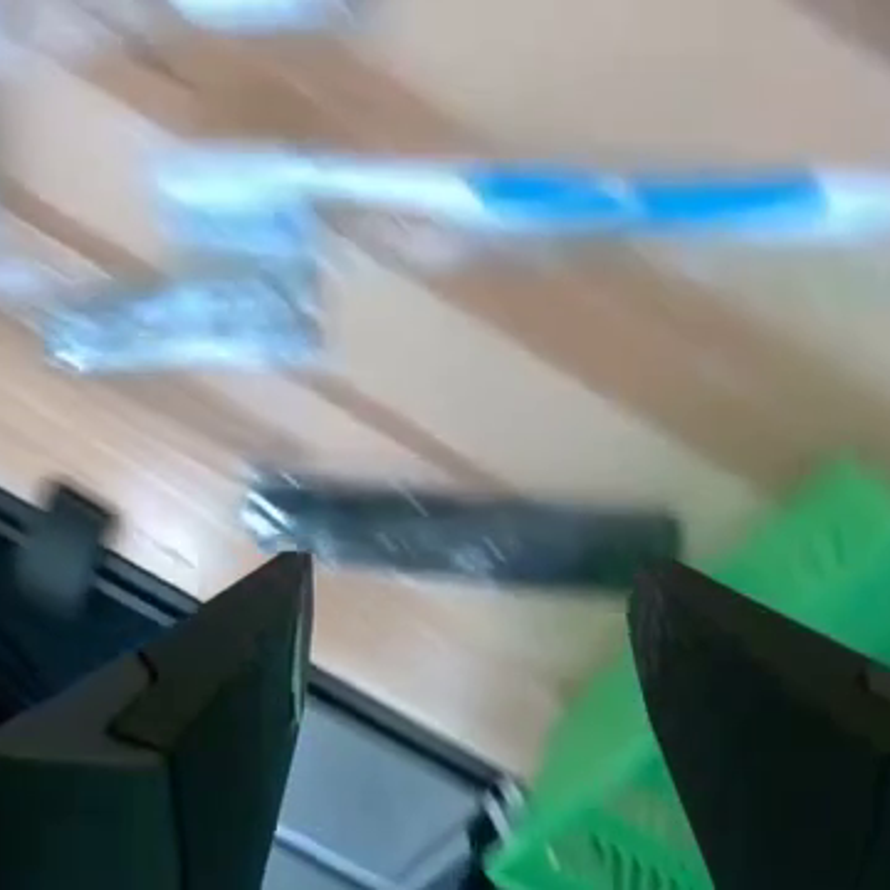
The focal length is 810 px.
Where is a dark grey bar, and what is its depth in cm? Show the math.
Pixel: (458, 530)
Edges: (242, 513), (675, 556)
Apparent size = sqrt((675 - 242)**2 + (556 - 513)**2) = 435 px
True size ~ 12.8 cm
Distance from the camera = focal length * true size / apparent size = 810 * 12.8 / 435 = 23.8 cm
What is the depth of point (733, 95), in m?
0.163
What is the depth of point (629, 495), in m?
0.216
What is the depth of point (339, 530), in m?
0.244
